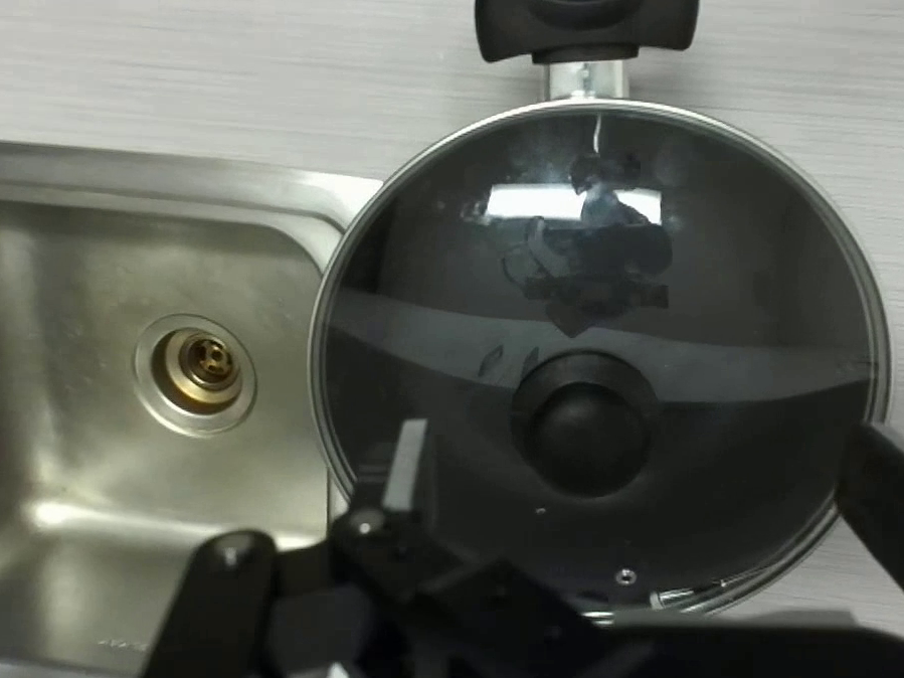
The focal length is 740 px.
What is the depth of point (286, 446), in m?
0.68
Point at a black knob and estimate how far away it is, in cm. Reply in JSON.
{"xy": [582, 398], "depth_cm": 27.8}
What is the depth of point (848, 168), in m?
0.38
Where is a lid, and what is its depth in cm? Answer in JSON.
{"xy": [600, 303], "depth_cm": 29.9}
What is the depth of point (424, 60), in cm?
37.8
